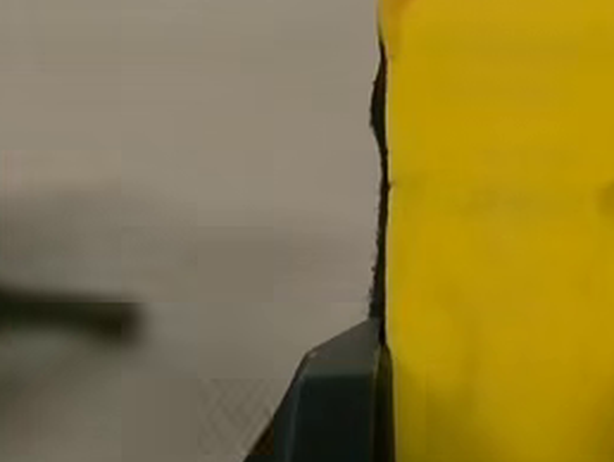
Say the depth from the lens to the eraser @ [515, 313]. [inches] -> It's roughly 3.4 inches from the lens.
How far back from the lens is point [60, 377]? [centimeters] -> It's about 28.2 centimeters away.
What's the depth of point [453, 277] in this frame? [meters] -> Point [453, 277] sits about 0.089 meters away.
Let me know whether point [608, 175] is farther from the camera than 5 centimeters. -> Yes
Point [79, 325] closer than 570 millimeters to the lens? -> Yes
